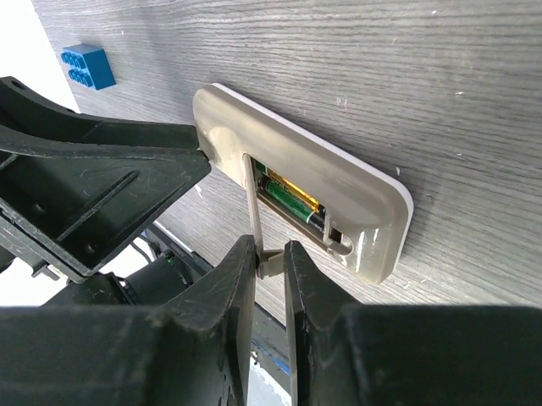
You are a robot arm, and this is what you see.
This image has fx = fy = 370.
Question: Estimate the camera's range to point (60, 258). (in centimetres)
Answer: 17.7

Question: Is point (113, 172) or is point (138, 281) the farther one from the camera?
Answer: point (138, 281)

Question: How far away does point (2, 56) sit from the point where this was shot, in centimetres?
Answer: 49.9

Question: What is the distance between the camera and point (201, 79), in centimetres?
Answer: 21.5

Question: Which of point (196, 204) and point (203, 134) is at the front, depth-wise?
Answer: point (203, 134)

